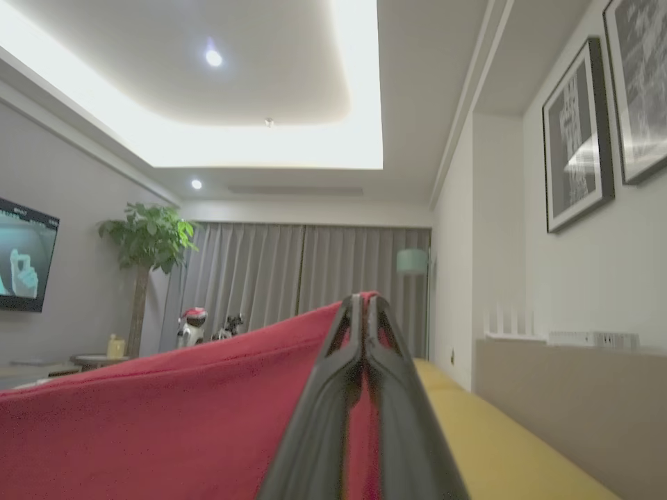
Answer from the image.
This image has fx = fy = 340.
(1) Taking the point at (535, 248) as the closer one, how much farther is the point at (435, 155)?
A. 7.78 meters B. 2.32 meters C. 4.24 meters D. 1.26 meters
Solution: D.
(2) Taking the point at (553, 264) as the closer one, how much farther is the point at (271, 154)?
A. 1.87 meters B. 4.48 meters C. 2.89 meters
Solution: A.
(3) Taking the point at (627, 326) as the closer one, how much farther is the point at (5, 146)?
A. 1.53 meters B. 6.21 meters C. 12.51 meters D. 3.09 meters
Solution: A.
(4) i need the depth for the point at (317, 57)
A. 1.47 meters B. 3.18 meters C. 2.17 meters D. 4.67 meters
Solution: C.
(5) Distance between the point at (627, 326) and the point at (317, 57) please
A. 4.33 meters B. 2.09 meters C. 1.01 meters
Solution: B.
